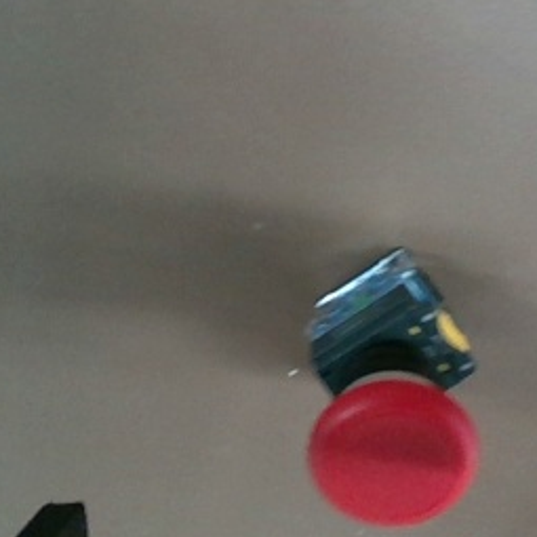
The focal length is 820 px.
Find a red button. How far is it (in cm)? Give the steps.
Location: (390, 443)
Opposite edges: (308, 453), (476, 453)
Apparent span = 476 − 308 = 168 px
Real span ≈ 3.8 cm
Depth = focal length × real span ÷ apparent span = 820 × 3.8 ÷ 168 = 18.5 cm
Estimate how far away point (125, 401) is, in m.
0.262
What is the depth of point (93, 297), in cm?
24.9
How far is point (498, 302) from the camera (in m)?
0.255
